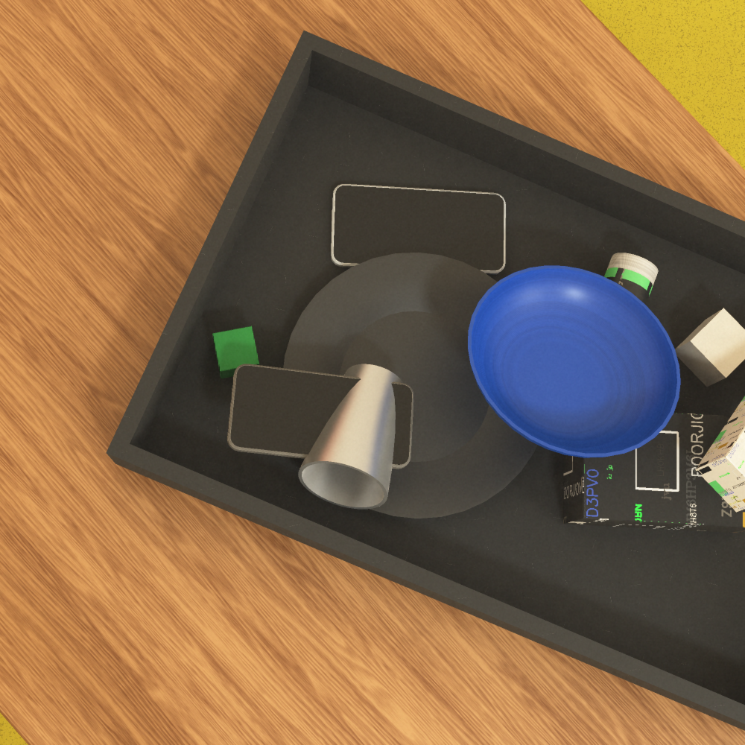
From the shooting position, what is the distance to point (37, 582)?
3.318ft

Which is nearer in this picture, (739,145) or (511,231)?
(511,231)

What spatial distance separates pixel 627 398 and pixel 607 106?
11.89 inches

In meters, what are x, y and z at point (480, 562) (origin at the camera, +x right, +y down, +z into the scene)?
(0.094, 0.164, 1.050)

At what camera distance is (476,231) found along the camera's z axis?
1099 millimetres

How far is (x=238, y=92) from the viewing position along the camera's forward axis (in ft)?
3.649

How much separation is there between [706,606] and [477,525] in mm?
214

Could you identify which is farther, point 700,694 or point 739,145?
point 739,145

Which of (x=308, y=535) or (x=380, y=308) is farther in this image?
(x=380, y=308)

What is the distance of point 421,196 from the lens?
1.100 m

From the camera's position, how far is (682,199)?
1057 mm

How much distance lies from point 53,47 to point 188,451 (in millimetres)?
390

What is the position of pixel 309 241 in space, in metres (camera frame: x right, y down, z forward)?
(-0.056, -0.117, 1.089)

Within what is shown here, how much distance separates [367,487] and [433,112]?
1.095 ft

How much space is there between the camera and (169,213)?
1.084m

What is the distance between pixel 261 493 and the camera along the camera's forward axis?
1042mm

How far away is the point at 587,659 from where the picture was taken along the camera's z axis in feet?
3.276
